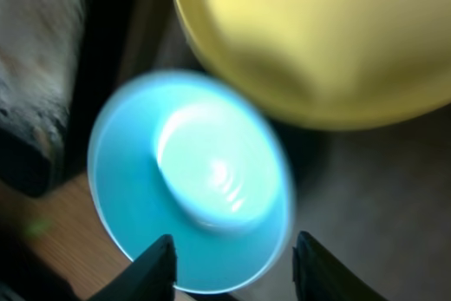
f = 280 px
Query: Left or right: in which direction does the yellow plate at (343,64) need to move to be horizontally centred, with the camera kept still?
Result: left
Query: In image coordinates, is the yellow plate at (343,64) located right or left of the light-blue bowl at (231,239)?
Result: right
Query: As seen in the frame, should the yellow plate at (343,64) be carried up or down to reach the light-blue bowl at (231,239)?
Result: down
